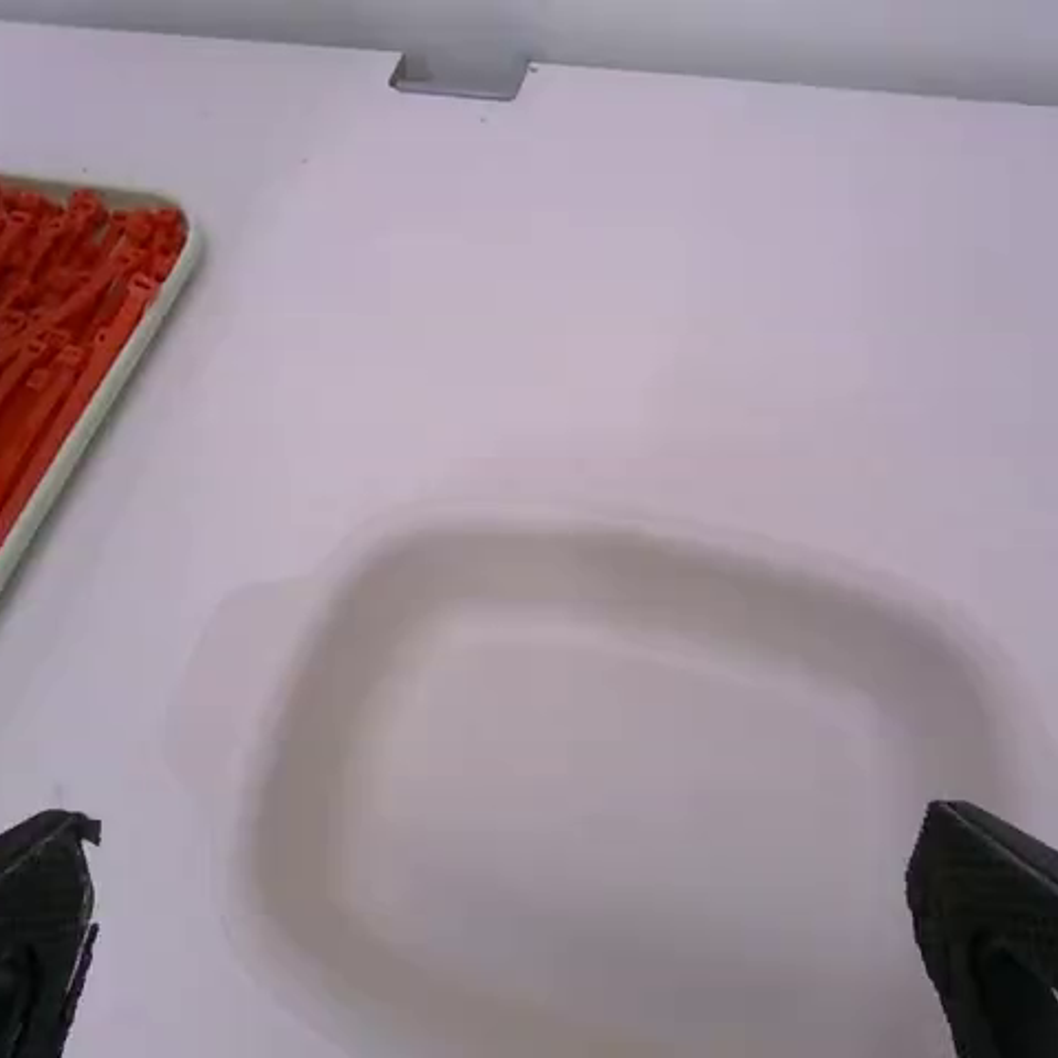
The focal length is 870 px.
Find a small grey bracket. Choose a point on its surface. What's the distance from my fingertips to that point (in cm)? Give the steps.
Where the fingertips would meet: pixel (507, 856), depth ≈ 9.5 cm
Small grey bracket: pixel (426, 76), depth ≈ 42.9 cm
Forward = object depth − fingertip depth = 42.9 − 9.5 = 33.4 cm
Right of the fingertips ≈ -3.8 cm
Down from the fingertips ≈ -26.6 cm
Straight-line distance = √(forward² + right² + down²) = √(33.4² + (-3.8)² + (-26.6)²) = 42.9 cm
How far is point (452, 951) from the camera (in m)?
0.229
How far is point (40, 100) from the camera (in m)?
0.437
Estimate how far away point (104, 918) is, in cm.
24.3
